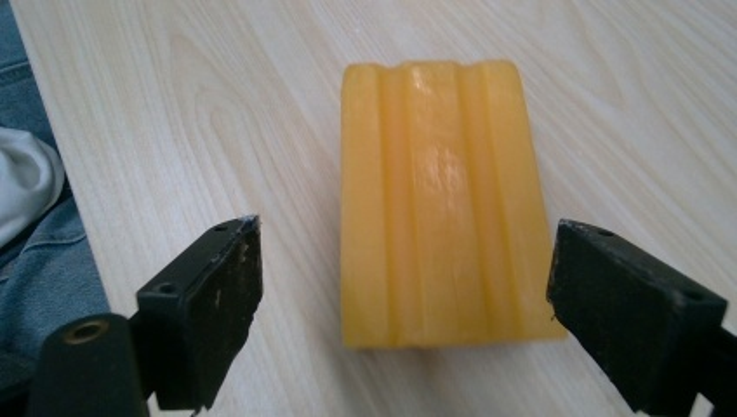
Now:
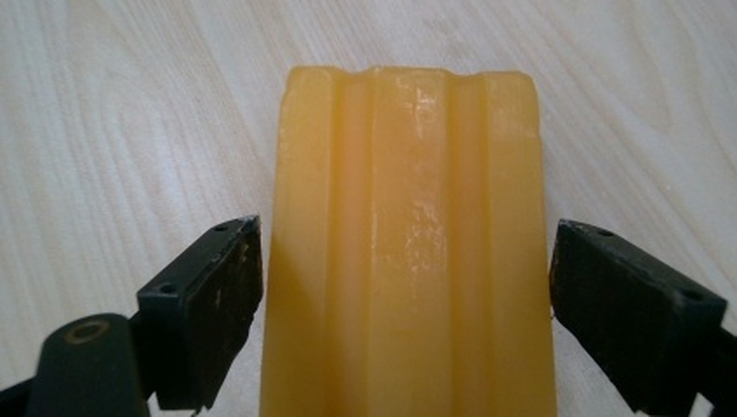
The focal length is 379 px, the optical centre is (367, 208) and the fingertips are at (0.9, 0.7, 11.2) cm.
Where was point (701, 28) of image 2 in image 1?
[635, 35]
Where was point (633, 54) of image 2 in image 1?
[589, 56]
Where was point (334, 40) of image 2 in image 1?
[367, 58]
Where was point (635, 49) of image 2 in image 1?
[589, 52]
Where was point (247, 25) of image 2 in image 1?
[302, 50]
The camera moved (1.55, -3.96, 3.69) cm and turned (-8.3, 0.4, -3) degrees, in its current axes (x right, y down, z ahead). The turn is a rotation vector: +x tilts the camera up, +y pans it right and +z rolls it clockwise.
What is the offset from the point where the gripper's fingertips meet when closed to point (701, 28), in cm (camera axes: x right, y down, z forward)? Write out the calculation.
Same point in image 1: (635, 35)
Lens distortion: small
Without the rotation = (635, 35) rotated by (8.3, -0.4, 3) degrees = (663, -19)
Shift in y = -19 - 28 = -47 px
Pixels from centre = -19 - 208 = -227 px
Depth = (focal length · move down - pixels from centre · move ahead) / shift = (379 · (-3.96) - (-227) · 3.69) / (-47) = (-1500.84 - (-837.63)) / (-47) = -663.21 / (-47) = 14.1 cm
Right of the camera = (x - centre x) · depth / focal length = (701 - 367) · 14.1 / 379 = 12.4 cm
Down from the camera = (y - centre y) · depth / focal length = (28 - 208) · 14.1 / 379 = -6.7 cm
Offset = (right, down, depth) - fingertips = (12.4, -6.7, 14.1) - (0.9, 0.7, 11.2) = (11.5, -7.4, 2.9) cm
Between the fingers? no
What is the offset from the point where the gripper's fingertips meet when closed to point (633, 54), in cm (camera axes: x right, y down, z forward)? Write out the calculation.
Same point in image 1: (589, 56)
Lens distortion: small
Without the rotation = (589, 56) rotated by (8.3, -0.4, 3) degrees = (611, 2)
Shift in y = 2 - 54 = -52 px
Pixels from centre = 2 - 208 = -206 px
Depth = (focal length · move down - pixels from centre · move ahead) / shift = (379 · (-3.96) - (-206) · 3.69) / (-52) = (-1500.84 - (-760.14)) / (-52) = -740.7 / (-52) = 14.2 cm
Right of the camera = (x - centre x) · depth / focal length = (633 - 367) · 14.2 / 379 = 10.0 cm
Down from the camera = (y - centre y) · depth / focal length = (54 - 208) · 14.2 / 379 = -5.8 cm
Offset = (right, down, depth) - fingertips = (10.0, -5.8, 14.2) - (0.9, 0.7, 11.2) = (9.1, -6.5, 3.0) cm
Between the fingers? no
